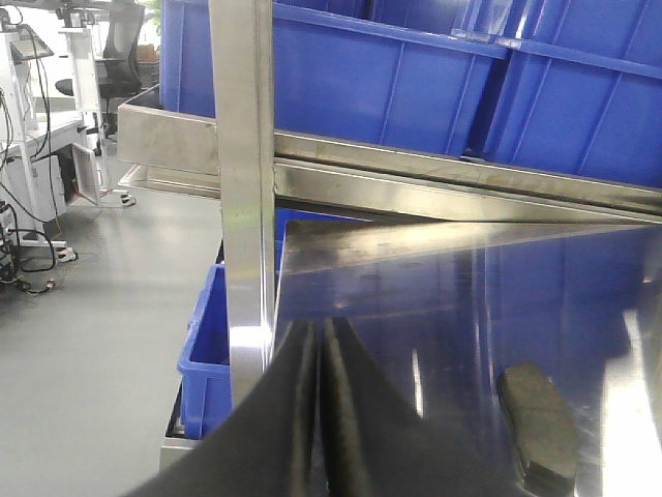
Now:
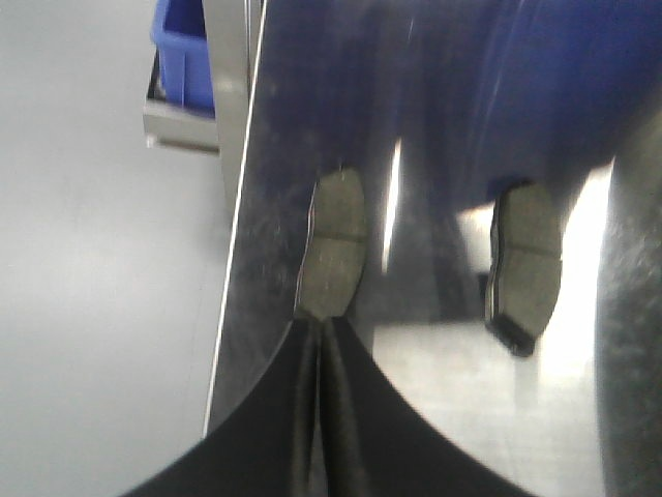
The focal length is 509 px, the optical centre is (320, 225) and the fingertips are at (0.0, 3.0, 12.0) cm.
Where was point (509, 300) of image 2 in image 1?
[531, 449]
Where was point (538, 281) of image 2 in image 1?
[553, 431]
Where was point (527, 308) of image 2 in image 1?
[550, 453]
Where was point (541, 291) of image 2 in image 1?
[559, 439]
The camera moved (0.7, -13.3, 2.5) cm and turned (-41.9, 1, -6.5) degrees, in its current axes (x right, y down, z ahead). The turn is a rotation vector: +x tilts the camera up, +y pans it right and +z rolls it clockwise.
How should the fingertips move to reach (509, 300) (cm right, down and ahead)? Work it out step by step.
Same point in image 1: (531, 449)
Lens distortion: small
With the camera's turn undone = (531, 449) rotated by (41.9, -1, 6.5) degrees = (506, 80)
Disparity in y = 80 - 300 = -220 px
Pixels from centre = 80 - 225 = -145 px
Depth = (focal length * move down - pixels from centre * move ahead) / disparity = (509 * (-13.3) - (-145) * 2.5) / (-220) = (-6769.7 - (-362.5)) / (-220) = -6407.2 / (-220) = 29.1 cm
Right of the camera = (x - centre x) * depth / focal length = (509 - 320) * 29.1 / 509 = 10.8 cm
Down from the camera = (y - centre y) * depth / focal length = (300 - 225) * 29.1 / 509 = 4.3 cm
From the fingertips = (right, down, depth) - fingertips = (10.8, 4.3, 29.1) - (0.0, 3.0, 12.0) = (10.8, 1.3, 17.1) cm
If I closed now, would that point be between the fingertips? no
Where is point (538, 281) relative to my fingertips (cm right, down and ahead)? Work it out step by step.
Same point in image 1: (553, 431)
Lens distortion: small
With the camera's turn undone = (553, 431) rotated by (41.9, -1, 6.5) degrees = (533, 66)
Disparity in y = 66 - 281 = -215 px
Pixels from centre = 66 - 225 = -159 px
Depth = (focal length * move down - pixels from centre * move ahead) / disparity = (509 * (-13.3) - (-159) * 2.5) / (-215) = (-6769.7 - (-397.5)) / (-215) = -6372.2 / (-215) = 29.6 cm
Right of the camera = (x - centre x) * depth / focal length = (538 - 320) * 29.6 / 509 = 12.7 cm
Down from the camera = (y - centre y) * depth / focal length = (281 - 225) * 29.6 / 509 = 3.3 cm
From the fingertips = (right, down, depth) - fingertips = (12.7, 3.3, 29.6) - (0.0, 3.0, 12.0) = (12.7, 0.3, 17.6) cm
If I closed now, would that point be between the fingertips? no
